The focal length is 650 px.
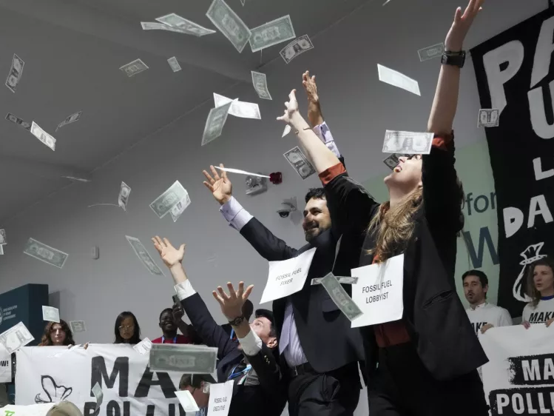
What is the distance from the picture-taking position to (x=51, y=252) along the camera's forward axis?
3.93m

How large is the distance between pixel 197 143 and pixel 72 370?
2.65m

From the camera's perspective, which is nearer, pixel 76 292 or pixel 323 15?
pixel 323 15

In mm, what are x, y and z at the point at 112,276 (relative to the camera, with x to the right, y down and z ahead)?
(-1855, 770, 7399)

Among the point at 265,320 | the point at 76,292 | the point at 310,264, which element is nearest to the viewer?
the point at 310,264

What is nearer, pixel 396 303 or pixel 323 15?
pixel 396 303

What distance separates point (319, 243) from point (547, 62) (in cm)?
225

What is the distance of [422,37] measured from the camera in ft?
14.3

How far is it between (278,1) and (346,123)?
41.1 inches

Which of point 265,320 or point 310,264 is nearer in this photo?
point 310,264

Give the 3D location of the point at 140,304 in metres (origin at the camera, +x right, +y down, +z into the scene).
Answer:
(-1.42, 1.01, 6.85)

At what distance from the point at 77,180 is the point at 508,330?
6258 mm

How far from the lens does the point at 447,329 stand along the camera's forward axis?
1316mm

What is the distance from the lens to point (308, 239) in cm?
229

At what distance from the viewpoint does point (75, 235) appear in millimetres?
8149

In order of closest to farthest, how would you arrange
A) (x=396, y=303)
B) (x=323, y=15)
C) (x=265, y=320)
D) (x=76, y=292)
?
1. (x=396, y=303)
2. (x=265, y=320)
3. (x=323, y=15)
4. (x=76, y=292)

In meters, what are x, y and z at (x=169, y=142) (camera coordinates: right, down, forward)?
(-1.11, -0.68, 6.82)

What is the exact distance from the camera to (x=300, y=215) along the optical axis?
511 cm

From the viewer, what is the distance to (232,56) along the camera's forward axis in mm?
5628

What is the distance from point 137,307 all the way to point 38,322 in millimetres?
2212

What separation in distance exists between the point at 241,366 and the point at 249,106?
1142mm

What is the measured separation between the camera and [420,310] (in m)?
1.36

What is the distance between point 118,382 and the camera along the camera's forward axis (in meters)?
4.56
